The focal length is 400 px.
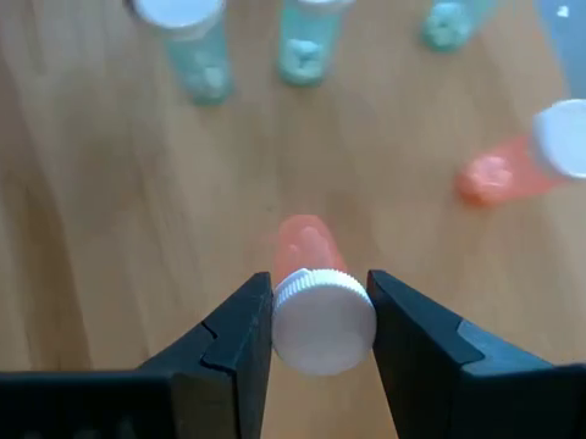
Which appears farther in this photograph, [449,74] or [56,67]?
[56,67]

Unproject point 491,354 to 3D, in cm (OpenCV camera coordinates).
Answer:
(3.2, 2.2, 6.3)

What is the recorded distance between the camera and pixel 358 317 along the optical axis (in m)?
0.092

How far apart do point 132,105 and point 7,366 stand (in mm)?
227

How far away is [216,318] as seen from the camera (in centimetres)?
7.5

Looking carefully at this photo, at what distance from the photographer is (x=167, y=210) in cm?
32.0

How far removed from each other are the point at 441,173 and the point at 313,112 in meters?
0.065

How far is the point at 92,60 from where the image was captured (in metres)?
0.334

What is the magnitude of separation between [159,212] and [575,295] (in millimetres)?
277

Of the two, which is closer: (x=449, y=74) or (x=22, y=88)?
(x=449, y=74)

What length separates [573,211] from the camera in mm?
185

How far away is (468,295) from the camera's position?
176 mm

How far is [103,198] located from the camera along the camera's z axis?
317 millimetres

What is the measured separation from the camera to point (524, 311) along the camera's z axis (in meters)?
0.177

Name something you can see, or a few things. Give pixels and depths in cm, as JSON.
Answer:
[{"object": "pink bottle", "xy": [303, 244], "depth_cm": 16.5}]

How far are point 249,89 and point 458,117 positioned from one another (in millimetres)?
99

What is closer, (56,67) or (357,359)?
(357,359)

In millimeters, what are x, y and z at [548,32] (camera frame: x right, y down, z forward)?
(127, -93, 197)
